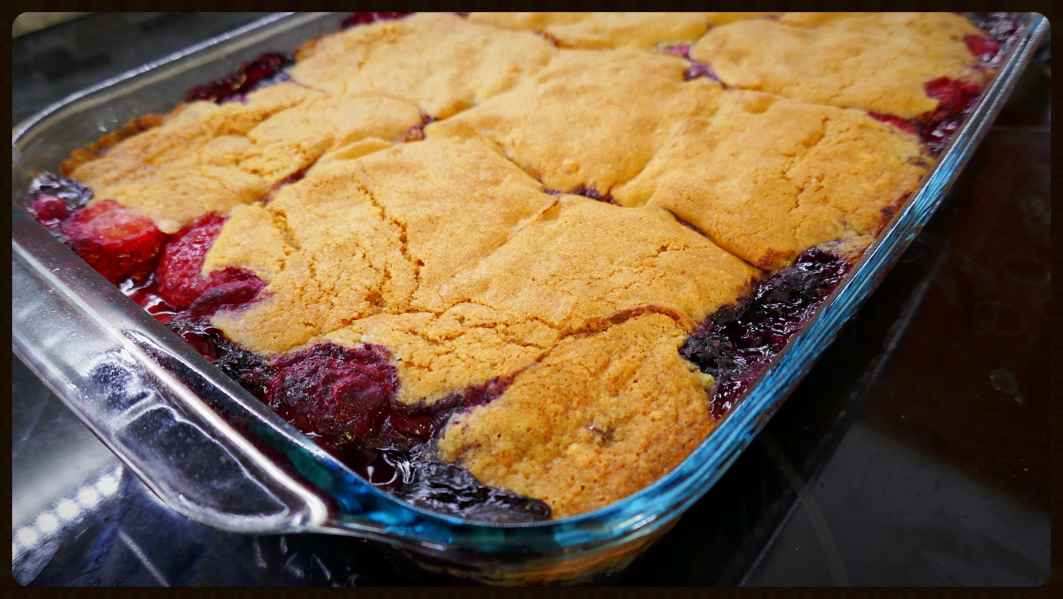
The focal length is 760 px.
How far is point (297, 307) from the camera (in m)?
0.199
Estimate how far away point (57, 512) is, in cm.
19.2
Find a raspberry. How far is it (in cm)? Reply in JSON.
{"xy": [332, 389], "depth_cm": 18.0}
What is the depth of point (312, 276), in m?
0.207
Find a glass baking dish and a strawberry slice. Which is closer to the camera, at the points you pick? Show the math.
Glass baking dish: pixel (280, 460), depth ≈ 15.7 cm
Strawberry slice: pixel (112, 238), depth ≈ 22.5 cm
Depths: 15.7 < 22.5
Closer to the camera: glass baking dish
